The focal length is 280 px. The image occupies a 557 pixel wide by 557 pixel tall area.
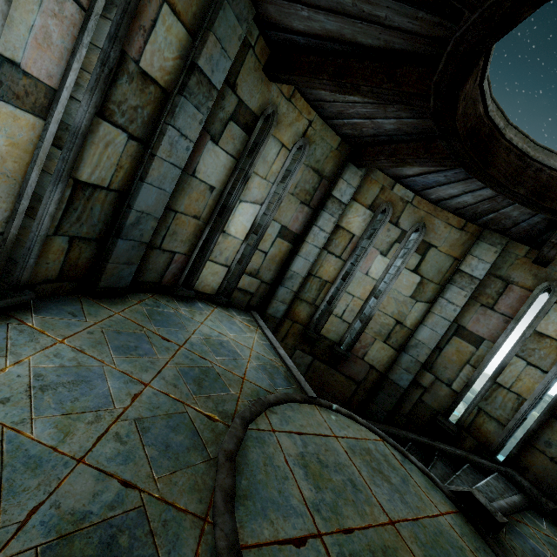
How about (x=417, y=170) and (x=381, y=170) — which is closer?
(x=417, y=170)

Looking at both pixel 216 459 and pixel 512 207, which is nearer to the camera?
pixel 216 459

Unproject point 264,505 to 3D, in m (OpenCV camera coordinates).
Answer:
(-0.12, 1.83, 2.25)

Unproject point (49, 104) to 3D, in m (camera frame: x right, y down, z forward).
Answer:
(-1.82, -1.38, 2.21)

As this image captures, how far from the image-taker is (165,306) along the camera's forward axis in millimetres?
4523

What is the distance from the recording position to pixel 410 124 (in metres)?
3.94

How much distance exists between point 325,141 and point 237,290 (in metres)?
3.50

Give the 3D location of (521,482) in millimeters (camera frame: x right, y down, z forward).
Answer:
(4238, 3555, 4852)

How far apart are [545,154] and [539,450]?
5.07m

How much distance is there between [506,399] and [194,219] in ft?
22.5

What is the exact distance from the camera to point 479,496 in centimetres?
364

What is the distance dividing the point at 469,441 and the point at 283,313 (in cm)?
466

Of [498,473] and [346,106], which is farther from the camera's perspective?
[498,473]

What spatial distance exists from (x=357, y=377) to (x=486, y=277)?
3.69 metres

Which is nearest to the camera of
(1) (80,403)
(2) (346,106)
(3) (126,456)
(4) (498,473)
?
(3) (126,456)

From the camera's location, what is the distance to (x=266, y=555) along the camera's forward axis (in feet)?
6.29

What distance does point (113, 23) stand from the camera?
2359 mm

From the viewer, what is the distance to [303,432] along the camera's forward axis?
3.37 meters

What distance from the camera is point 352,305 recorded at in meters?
6.81

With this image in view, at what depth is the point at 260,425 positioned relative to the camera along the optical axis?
10.2 feet

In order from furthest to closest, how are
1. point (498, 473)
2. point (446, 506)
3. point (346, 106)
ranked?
point (498, 473)
point (346, 106)
point (446, 506)

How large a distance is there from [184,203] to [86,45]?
7.16ft

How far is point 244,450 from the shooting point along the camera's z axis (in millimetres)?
2654
